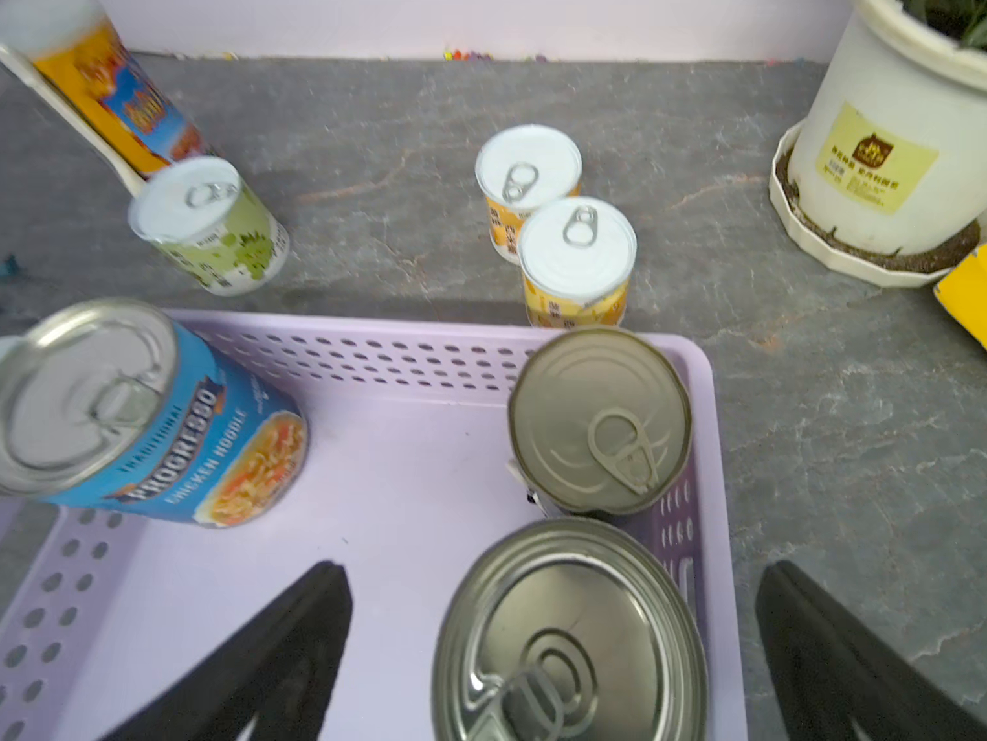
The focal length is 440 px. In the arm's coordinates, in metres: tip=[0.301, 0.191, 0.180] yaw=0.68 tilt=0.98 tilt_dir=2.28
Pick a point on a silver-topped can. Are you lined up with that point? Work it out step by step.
Silver-topped can: pixel (569, 653)
Going straight down, the gripper lands at: (559, 595)
Offset right in the image ≈ 0.003 m
Offset up in the image ≈ -0.015 m
Image right, in the arm's axes = (cos(yaw), sin(yaw)) = (cos(0.68), sin(0.68)) = (0.778, 0.629)
Image up, in the arm's axes = (-sin(yaw), cos(yaw)) = (-0.629, 0.778)
Move = offset right × image right + offset up × image up = 0.003 × (0.778, 0.629) + (-0.015) × (-0.629, 0.778) = (0.012, -0.010) m
Goal = tip + move = (0.301, 0.191) + (0.012, -0.010) = (0.313, 0.181) m
Distance to move = √(0.012² + (-0.010)²) = 0.016 m
Lined up (within 0.02 m)? 0.016 < 0.02, so yes
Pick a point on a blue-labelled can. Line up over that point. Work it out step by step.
Blue-labelled can: pixel (116, 418)
Going straight down, the gripper lands at: (559, 595)
Offset right in the image ≈ -0.185 m
Offset up in the image ≈ 0.059 m
Image right, in the arm's axes = (cos(yaw), sin(yaw)) = (cos(0.68), sin(0.68)) = (0.778, 0.629)
Image up, in the arm's axes = (-sin(yaw), cos(yaw)) = (-0.629, 0.778)
Move = offset right × image right + offset up × image up = -0.185 × (0.778, 0.629) + 0.059 × (-0.629, 0.778) = (-0.181, -0.070) m
Goal = tip + move = (0.301, 0.191) + (-0.181, -0.070) = (0.120, 0.121) m
Distance to move = √((-0.181)² + (-0.070)²) = 0.194 m
Already lined up (within 0.02 m)? 0.194 ≥ 0.02, so no
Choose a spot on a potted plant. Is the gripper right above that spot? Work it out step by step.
Potted plant: pixel (983, 56)
Going straight down, the gripper lands at: (559, 595)
Offset right in the image ≈ 0.204 m
Offset up in the image ≈ 0.209 m
Image right, in the arm's axes = (cos(yaw), sin(yaw)) = (cos(0.68), sin(0.68)) = (0.778, 0.629)
Image up, in the arm's axes = (-sin(yaw), cos(yaw)) = (-0.629, 0.778)
Move = offset right × image right + offset up × image up = 0.204 × (0.778, 0.629) + 0.209 × (-0.629, 0.778) = (0.027, 0.291) m
Goal = tip + move = (0.301, 0.191) + (0.027, 0.291) = (0.328, 0.482) m
Distance to move = √(0.027² + 0.291²) = 0.292 m
Lined up (within 0.02 m)? 0.292 ≥ 0.02, so no
